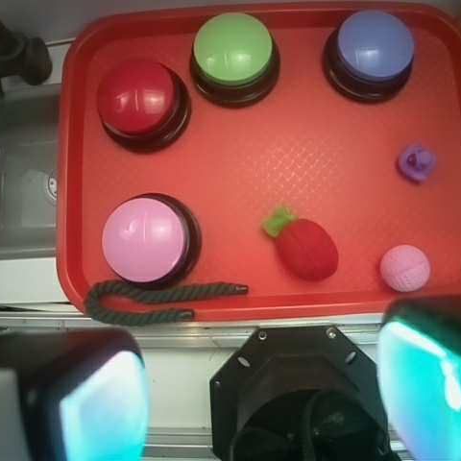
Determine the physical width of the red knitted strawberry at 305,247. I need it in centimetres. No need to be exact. The red knitted strawberry at 305,247: about 4 cm.
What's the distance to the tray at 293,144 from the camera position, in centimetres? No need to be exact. It's about 31 cm away.
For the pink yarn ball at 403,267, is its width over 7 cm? No.
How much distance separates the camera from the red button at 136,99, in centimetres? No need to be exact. Maybe 27 cm.
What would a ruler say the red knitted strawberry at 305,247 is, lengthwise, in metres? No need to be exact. Best guess, 0.07 m.
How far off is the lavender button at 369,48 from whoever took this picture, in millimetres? Roughly 277 mm.
